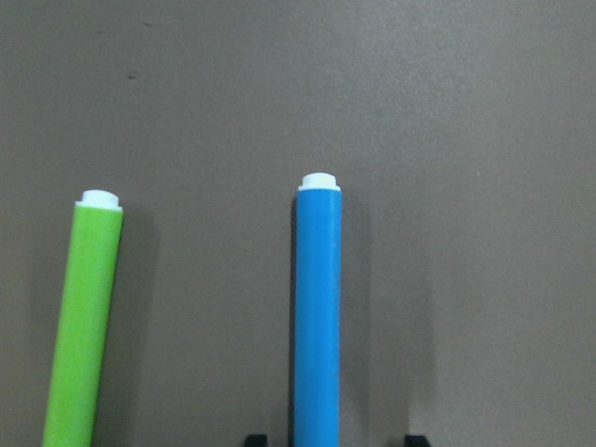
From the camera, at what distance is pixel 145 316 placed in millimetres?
154

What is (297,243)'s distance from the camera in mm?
150

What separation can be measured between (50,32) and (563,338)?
0.728ft

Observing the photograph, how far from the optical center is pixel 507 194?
0.161 metres

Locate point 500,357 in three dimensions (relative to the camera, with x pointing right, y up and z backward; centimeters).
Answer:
(7.4, -5.0, -15.8)

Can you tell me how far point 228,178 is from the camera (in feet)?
0.518

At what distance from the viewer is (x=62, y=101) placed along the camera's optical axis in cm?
15.7

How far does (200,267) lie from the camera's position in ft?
0.511

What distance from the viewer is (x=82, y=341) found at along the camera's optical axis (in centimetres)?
14.0

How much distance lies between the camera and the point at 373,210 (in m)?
0.159

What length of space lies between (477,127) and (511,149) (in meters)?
0.016

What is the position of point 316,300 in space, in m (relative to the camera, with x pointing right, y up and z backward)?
(0.006, -0.026, -0.145)

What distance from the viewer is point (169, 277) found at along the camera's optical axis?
0.509 feet

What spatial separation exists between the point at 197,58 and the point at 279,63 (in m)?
0.031

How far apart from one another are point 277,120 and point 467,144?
72mm

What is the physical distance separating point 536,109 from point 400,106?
0.052 m

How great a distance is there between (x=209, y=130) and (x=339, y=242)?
63 mm

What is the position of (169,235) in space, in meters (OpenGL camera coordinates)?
(-0.047, -0.005, -0.156)
